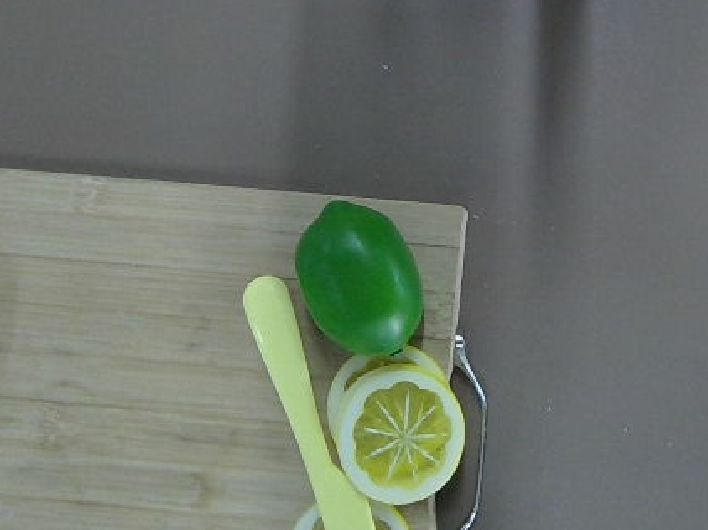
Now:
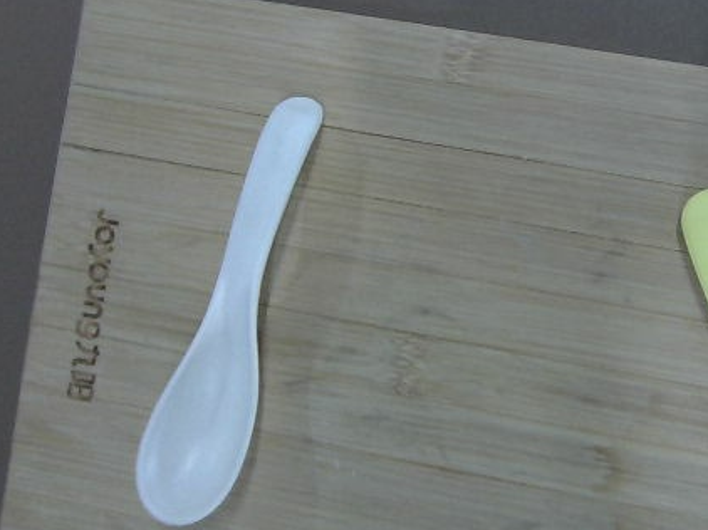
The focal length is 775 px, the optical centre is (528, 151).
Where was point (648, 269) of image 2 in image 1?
[226, 337]
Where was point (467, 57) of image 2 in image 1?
[93, 195]
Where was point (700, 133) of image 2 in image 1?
[260, 236]
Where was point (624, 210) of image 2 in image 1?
[208, 296]
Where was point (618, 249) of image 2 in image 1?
[204, 325]
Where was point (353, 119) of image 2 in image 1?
[8, 246]
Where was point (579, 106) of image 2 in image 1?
[174, 224]
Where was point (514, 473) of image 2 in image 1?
[132, 501]
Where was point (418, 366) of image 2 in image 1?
[59, 426]
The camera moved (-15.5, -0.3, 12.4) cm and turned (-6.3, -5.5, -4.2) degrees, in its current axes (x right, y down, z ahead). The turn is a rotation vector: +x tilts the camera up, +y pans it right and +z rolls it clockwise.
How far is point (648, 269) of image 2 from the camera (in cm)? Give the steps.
In image 1: (226, 337)
Lens distortion: small
Without the rotation = (226, 337) rotated by (6.3, 5.5, 4.2) degrees = (304, 226)
Parallax in x = 304 − 648 = -344 px
Pixels from centre = 304 − 528 = -224 px
Depth = (focal length × move right − pixels from centre × move ahead) ÷ parallax = (775 × (-15.5) − (-224) × 12.4) ÷ (-344) = (-12012.5 − (-2777.6)) ÷ (-344) = -9234.9 ÷ (-344) = 26.8 cm
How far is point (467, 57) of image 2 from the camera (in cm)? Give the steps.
In image 1: (93, 195)
Lens distortion: small
Without the rotation = (93, 195) rotated by (6.3, 5.5, 4.2) degrees = (186, 82)
Parallax in x = 186 − 467 = -281 px
Pixels from centre = 186 − 528 = -342 px
Depth = (focal length × move right − pixels from centre × move ahead) ÷ parallax = (775 × (-15.5) − (-342) × 12.4) ÷ (-281) = (-12012.5 − (-4240.8)) ÷ (-281) = -7771.7 ÷ (-281) = 27.7 cm
